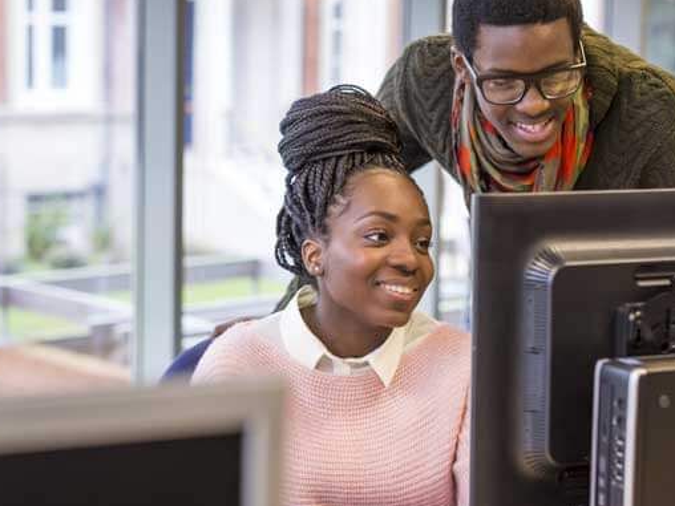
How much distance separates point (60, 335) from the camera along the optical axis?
14.8 feet

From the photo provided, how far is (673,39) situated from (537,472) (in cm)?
494

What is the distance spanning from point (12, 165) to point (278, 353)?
273cm

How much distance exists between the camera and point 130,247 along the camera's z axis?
4507mm

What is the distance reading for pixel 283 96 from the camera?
475 cm

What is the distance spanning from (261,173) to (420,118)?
253 cm

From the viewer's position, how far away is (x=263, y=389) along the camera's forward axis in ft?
2.30

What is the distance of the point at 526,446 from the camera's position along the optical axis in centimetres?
134

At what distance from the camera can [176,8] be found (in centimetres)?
431

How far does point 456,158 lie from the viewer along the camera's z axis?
2072 mm

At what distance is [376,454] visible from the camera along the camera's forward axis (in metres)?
1.67

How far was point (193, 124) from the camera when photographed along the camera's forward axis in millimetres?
4542

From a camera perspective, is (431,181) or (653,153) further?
(431,181)

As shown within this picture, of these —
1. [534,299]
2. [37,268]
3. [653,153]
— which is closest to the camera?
[534,299]

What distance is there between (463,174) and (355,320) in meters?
0.39

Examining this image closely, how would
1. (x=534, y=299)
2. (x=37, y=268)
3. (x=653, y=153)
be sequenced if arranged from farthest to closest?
(x=37, y=268) > (x=653, y=153) > (x=534, y=299)

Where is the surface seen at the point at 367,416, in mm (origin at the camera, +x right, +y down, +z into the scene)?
(38, 206, 1694)

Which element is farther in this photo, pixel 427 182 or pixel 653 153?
pixel 427 182

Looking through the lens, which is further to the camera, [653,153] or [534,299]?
[653,153]

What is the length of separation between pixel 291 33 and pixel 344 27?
25 centimetres

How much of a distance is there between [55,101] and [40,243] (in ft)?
1.51

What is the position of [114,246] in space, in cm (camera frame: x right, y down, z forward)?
(-74, -2, 448)

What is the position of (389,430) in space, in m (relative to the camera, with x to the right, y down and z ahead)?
(0.07, 0.22, 1.69)
